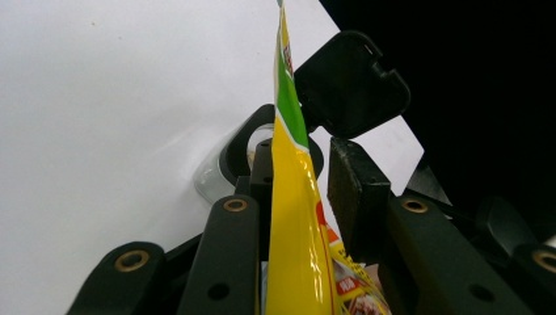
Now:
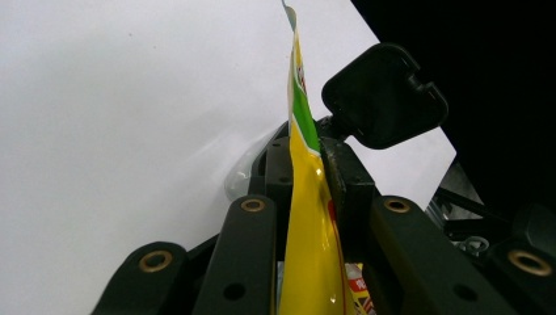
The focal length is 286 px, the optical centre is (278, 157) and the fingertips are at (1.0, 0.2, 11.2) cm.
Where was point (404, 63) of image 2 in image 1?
[367, 50]
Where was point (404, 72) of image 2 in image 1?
[368, 59]
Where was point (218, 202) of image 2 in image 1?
[187, 197]
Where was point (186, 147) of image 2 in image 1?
[153, 140]
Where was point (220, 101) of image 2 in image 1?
[189, 94]
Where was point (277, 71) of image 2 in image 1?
[248, 66]
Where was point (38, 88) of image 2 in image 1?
out of view
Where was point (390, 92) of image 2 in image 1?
[355, 80]
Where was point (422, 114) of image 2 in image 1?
[387, 102]
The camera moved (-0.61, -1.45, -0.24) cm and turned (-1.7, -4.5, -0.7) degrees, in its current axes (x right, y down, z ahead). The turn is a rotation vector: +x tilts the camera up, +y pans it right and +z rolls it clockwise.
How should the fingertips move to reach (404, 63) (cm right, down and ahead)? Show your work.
Match in image 1: (367, 50)
Lens distortion: small
Corrected for the turn = (367, 50) rotated by (1.7, 4.5, 0.7) degrees = (395, 38)
Parallax in y = 38 - 63 = -25 px
Pixels from centre = 38 - 157 = -119 px
Depth = (focal length * move down - pixels from centre * move ahead) / parallax = (286 * (-1.45) - (-119) * (-0.24)) / (-25) = (-414.7 - 28.56) / (-25) = -443.26 / (-25) = 17.7 cm
Right of the camera = (x - centre x) * depth / focal length = (404 - 278) * 17.7 / 286 = 7.8 cm
Down from the camera = (y - centre y) * depth / focal length = (63 - 157) * 17.7 / 286 = -5.8 cm
From the fingertips = (right, down, depth) - fingertips = (7.8, -5.8, 17.7) - (1.0, 0.2, 11.2) = (6.8, -6.0, 6.5) cm
Is that point where the fingertips would close? no
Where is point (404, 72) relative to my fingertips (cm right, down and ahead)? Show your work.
Match in image 1: (368, 59)
Lens distortion: small
Corrected for the turn = (368, 59) rotated by (1.7, 4.5, 0.7) degrees = (396, 48)
Parallax in y = 48 - 72 = -24 px
Pixels from centre = 48 - 157 = -109 px
Depth = (focal length * move down - pixels from centre * move ahead) / parallax = (286 * (-1.45) - (-109) * (-0.24)) / (-24) = (-414.7 - 26.16) / (-24) = -440.86 / (-24) = 18.4 cm
Right of the camera = (x - centre x) * depth / focal length = (404 - 278) * 18.4 / 286 = 8.1 cm
Down from the camera = (y - centre y) * depth / focal length = (72 - 157) * 18.4 / 286 = -5.5 cm
From the fingertips = (right, down, depth) - fingertips = (8.1, -5.5, 18.4) - (1.0, 0.2, 11.2) = (7.1, -5.7, 7.2) cm
Is that point where the fingertips would close? no
